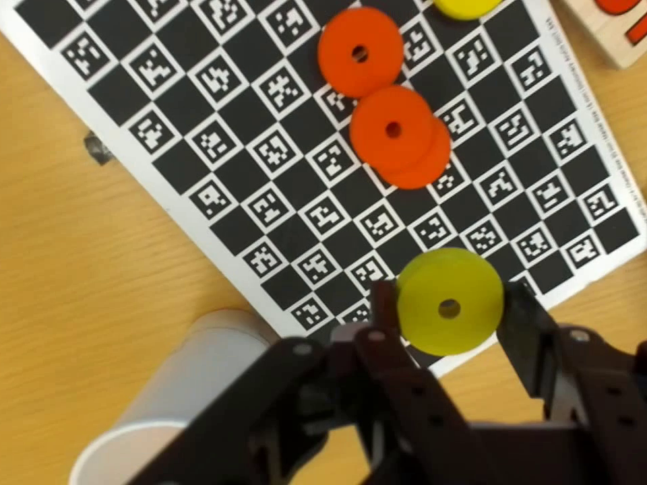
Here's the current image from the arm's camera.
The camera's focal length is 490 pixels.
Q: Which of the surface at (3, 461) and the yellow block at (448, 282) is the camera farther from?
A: the surface at (3, 461)
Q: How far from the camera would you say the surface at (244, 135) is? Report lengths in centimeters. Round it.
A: about 24 centimeters
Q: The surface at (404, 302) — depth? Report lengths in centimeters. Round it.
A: about 16 centimeters
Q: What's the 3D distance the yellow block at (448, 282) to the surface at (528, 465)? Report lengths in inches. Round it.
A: about 3 inches
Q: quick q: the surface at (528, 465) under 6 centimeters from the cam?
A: no
